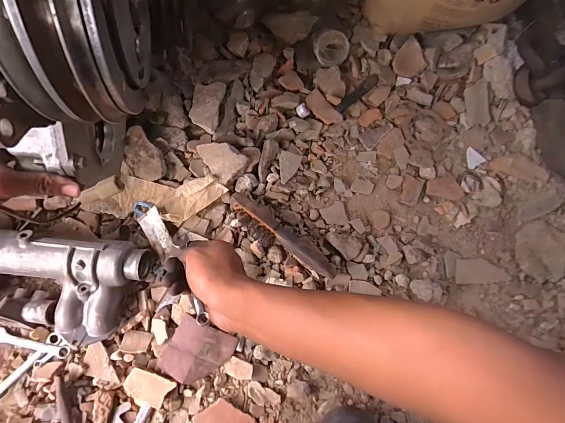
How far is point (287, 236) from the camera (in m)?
0.54
